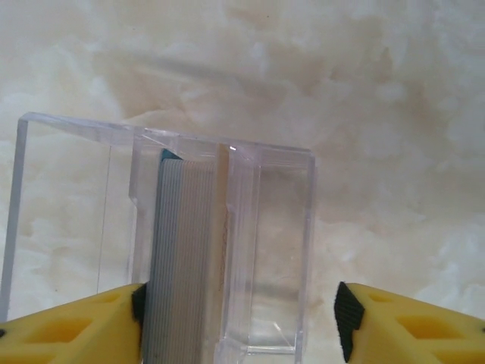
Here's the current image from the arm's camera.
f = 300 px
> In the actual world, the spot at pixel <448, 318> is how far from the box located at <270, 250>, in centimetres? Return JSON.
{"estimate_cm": 10.0}
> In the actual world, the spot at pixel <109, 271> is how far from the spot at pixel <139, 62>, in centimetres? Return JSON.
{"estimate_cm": 10.9}
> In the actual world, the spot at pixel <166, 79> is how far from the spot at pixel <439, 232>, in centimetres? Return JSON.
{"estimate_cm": 17.8}
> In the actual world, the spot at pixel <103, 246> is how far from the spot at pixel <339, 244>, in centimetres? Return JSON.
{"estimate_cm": 12.6}
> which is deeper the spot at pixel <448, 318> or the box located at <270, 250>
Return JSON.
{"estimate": "box located at <270, 250>"}
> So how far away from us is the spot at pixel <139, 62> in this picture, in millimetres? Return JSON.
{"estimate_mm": 156}
